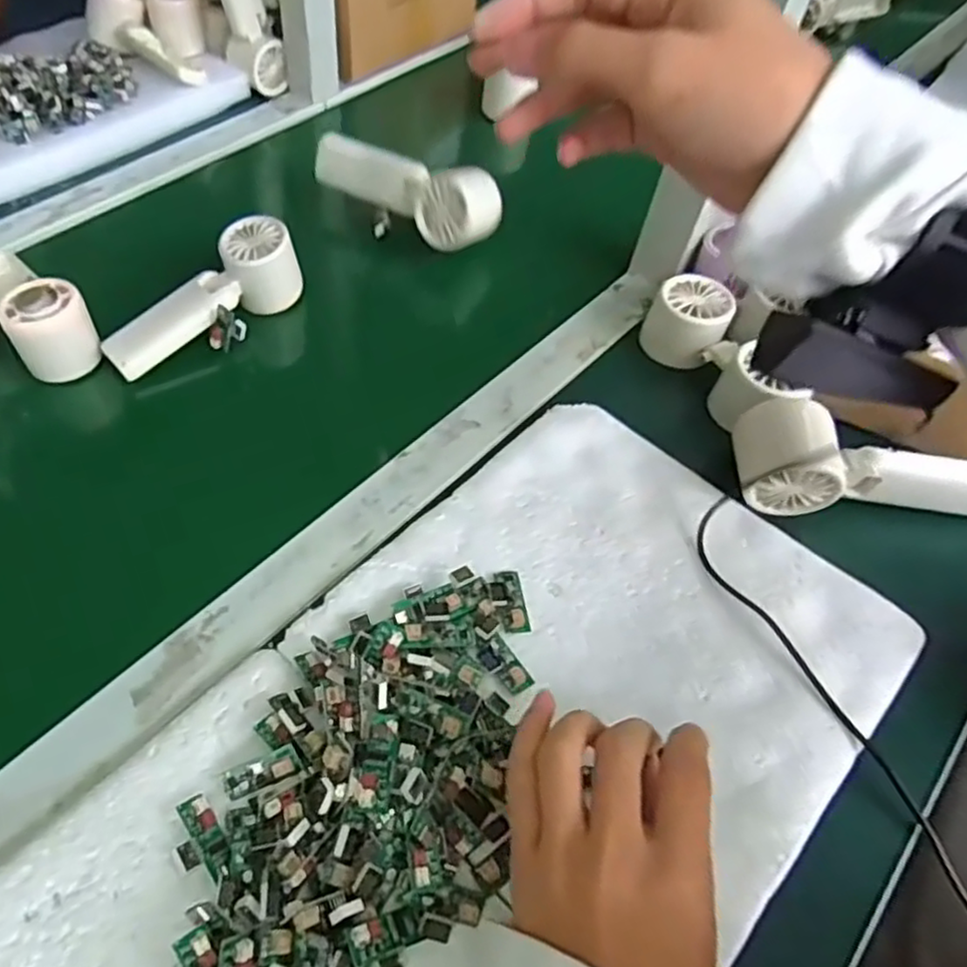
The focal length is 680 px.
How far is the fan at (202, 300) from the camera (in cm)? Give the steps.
Edge pixels: (117, 371), (291, 240)
Actual span ≈ 16.6 cm
Apparent span = √((291 - 117)² + (371 - 240)²) = 218 px
Depth = focal length · actual span / apparent span = 680 · 16.6 / 218 = 51.8 cm
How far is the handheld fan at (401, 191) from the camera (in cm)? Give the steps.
Edge pixels: (314, 173), (501, 219)
Actual span ≈ 16.5 cm
Apparent span = √((501 - 314)² + (219 - 173)²) = 193 px
Depth = focal length · actual span / apparent span = 680 · 16.5 / 193 = 58.1 cm
